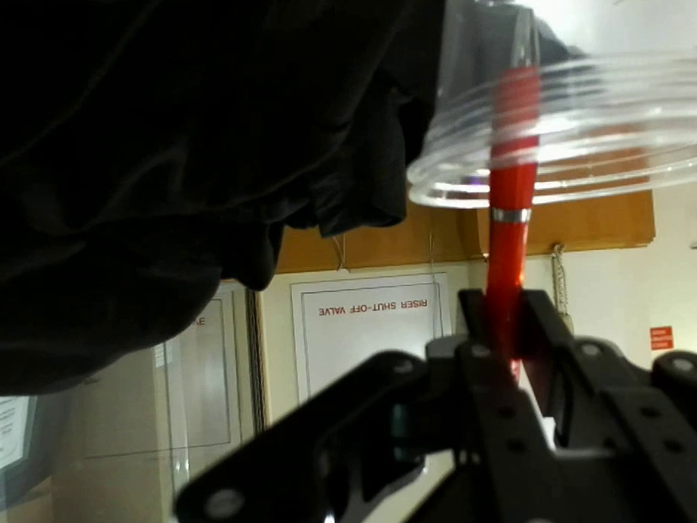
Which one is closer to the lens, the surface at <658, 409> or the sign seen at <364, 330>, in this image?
surface at <658, 409>
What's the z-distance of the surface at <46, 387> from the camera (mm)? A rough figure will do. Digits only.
318
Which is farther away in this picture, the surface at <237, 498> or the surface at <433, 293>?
surface at <433, 293>
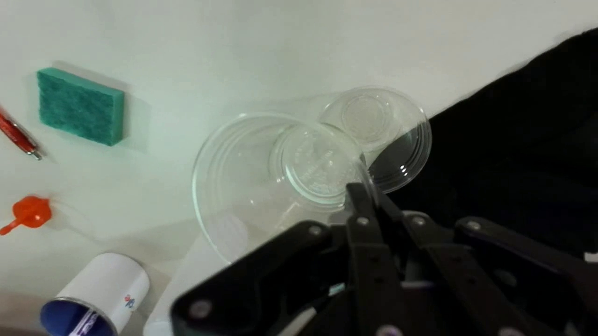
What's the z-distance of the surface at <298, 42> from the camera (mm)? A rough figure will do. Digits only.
326
